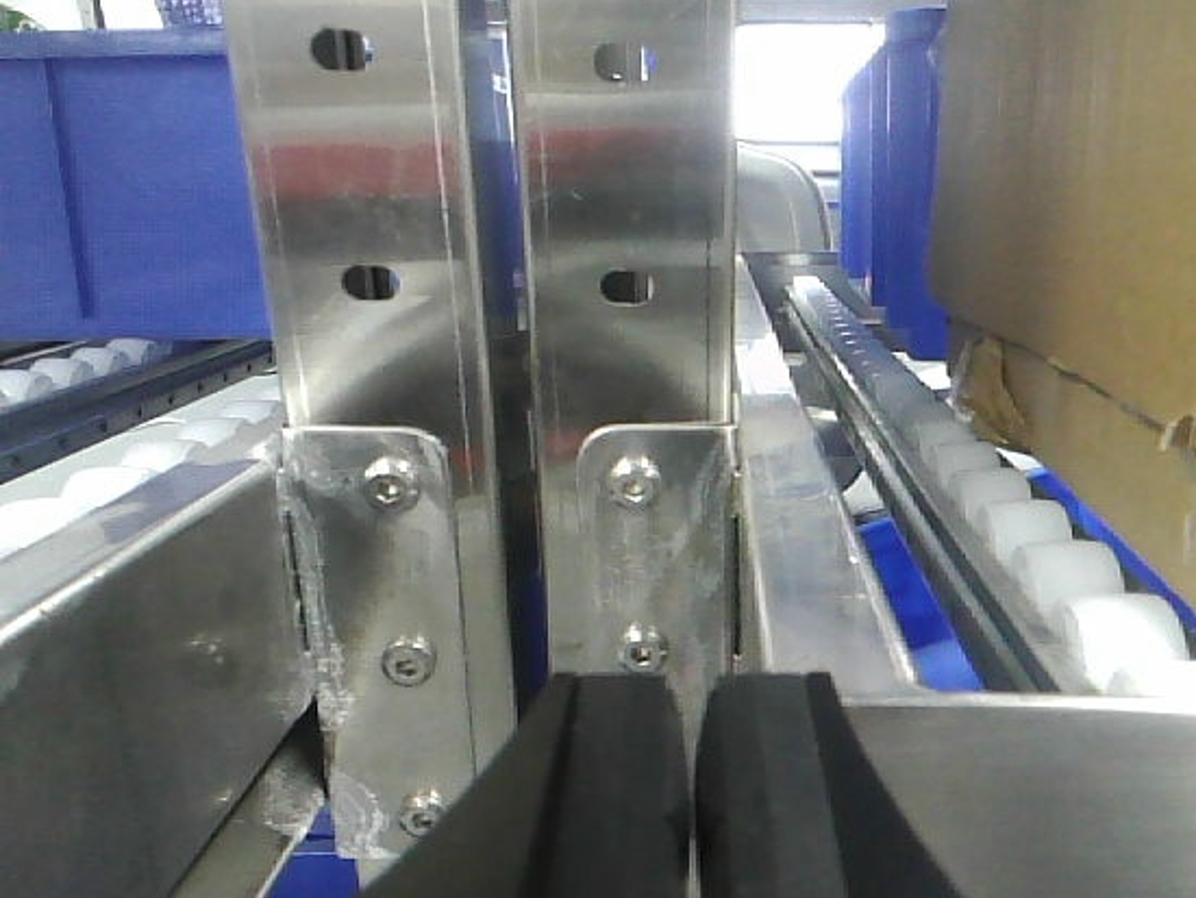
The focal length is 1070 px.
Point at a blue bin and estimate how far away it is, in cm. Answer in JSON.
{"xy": [127, 231], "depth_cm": 63.2}
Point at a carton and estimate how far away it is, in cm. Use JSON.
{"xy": [1162, 268], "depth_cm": 27.2}
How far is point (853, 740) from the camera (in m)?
0.091
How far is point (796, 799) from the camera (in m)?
0.080
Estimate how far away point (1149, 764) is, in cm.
10.0
